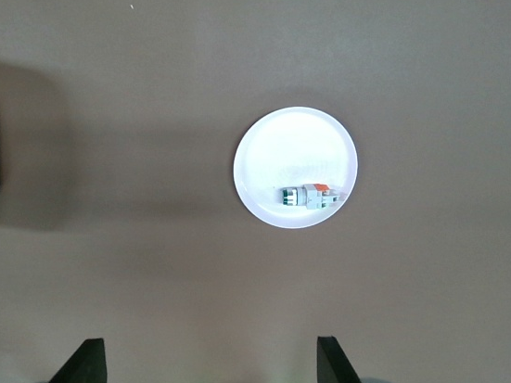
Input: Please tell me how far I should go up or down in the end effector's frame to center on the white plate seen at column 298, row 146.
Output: 11.4 centimeters up
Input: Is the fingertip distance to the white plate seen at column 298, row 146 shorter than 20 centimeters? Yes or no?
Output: no
